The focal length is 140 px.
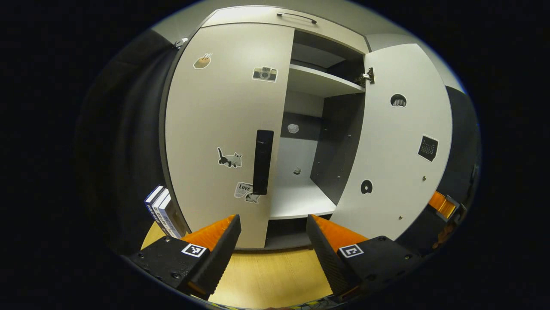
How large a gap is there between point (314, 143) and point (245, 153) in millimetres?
430

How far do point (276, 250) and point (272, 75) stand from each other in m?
0.771

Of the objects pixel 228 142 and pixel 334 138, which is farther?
pixel 334 138

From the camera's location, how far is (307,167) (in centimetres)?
64.8

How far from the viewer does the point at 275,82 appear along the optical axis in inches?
9.24

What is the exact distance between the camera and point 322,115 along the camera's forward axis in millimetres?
572

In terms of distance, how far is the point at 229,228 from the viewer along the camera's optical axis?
0.106 m

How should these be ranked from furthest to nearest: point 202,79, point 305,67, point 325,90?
point 325,90 > point 305,67 > point 202,79

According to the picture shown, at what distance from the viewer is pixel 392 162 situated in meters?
0.229

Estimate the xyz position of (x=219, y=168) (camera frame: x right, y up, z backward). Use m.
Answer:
(-0.116, -0.028, -0.270)

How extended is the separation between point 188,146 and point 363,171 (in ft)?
1.441

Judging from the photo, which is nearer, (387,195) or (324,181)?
(387,195)

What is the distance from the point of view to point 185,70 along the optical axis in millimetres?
188

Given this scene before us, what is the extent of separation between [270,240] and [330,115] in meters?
0.656

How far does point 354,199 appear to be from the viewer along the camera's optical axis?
0.348m

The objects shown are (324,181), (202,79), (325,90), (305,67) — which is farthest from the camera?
(324,181)

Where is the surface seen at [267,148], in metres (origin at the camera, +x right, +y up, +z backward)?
(-0.012, 0.016, -0.236)

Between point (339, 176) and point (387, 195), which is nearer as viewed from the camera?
point (387, 195)

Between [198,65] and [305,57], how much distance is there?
43.3 centimetres

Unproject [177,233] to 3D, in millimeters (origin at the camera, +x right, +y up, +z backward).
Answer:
(-458, -408, -423)

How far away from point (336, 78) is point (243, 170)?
1.172ft

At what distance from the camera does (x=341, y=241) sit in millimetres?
79

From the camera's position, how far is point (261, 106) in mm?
246
